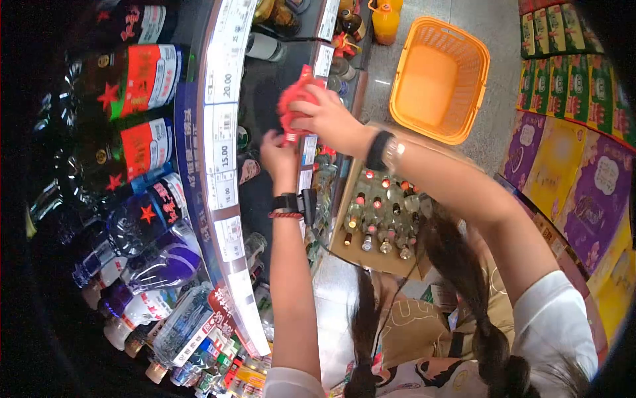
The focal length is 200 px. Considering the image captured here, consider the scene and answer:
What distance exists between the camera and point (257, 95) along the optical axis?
44.2cm

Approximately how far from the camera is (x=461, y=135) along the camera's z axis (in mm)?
586

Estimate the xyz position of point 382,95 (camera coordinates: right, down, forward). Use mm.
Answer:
(210, -498, 811)

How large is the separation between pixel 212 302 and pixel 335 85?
0.636 m

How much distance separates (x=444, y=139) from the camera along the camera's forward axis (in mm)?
600

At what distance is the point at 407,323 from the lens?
558 mm

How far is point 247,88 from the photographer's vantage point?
432 mm

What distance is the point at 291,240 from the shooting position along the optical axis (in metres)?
0.335

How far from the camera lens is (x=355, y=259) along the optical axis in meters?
0.860

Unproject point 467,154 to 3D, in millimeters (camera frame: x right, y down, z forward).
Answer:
(644, -250, 830)

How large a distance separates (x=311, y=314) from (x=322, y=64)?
526 millimetres

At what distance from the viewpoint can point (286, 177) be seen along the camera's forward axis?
0.357 metres

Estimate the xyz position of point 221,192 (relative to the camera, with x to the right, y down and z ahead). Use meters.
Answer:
(-0.140, -0.016, 0.219)

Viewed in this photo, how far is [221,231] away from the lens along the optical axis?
0.798 feet
